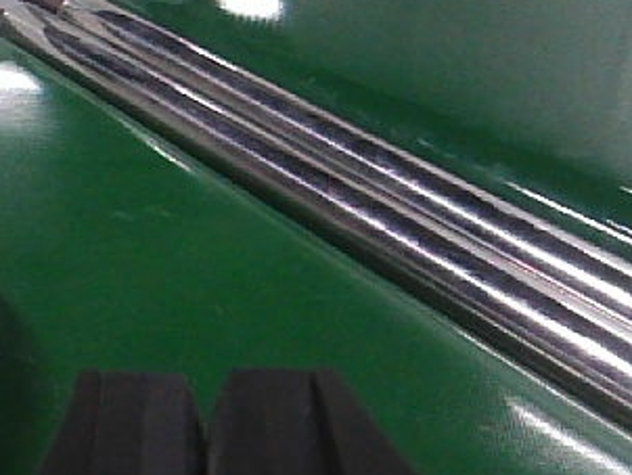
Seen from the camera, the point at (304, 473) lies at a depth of 97mm.
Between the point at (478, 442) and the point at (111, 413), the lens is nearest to the point at (111, 413).
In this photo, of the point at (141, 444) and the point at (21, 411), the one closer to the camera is the point at (141, 444).
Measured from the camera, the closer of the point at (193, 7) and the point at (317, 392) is the point at (317, 392).
